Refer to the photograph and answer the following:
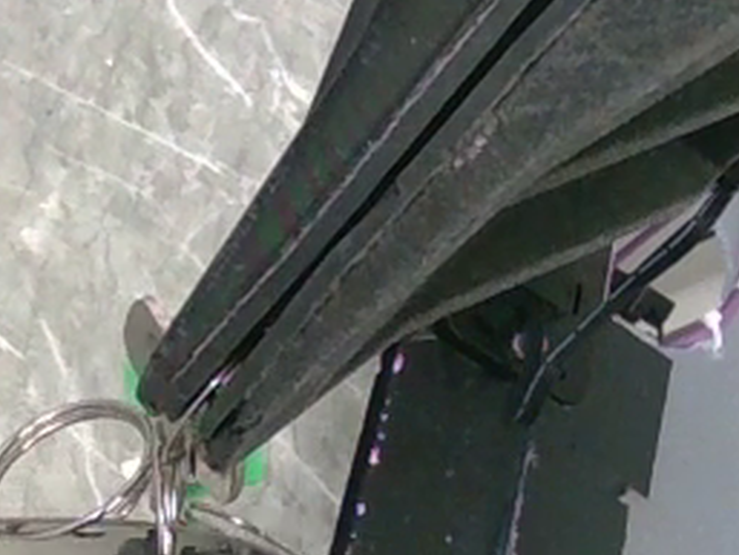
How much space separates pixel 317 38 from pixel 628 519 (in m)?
0.219

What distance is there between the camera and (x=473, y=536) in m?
0.440

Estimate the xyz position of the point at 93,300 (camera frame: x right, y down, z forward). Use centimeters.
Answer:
(-8.9, 0.7, 39.2)

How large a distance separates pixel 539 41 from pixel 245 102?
355 millimetres

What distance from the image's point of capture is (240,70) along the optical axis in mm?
462

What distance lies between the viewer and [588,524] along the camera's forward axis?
18.55 inches

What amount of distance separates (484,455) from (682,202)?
30.6 cm

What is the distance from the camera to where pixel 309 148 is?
117 mm

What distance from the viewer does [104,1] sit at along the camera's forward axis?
0.439 metres

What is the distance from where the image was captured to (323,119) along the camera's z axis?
116 millimetres

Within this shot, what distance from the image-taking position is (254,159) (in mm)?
451

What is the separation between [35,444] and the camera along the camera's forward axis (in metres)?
0.363

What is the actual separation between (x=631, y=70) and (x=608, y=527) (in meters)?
0.388

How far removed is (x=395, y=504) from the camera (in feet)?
1.400

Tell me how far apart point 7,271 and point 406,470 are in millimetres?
154

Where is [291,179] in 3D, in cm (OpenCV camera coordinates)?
(-0.8, -0.9, 11.7)

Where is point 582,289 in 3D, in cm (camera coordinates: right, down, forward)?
(8.3, 0.6, 50.9)
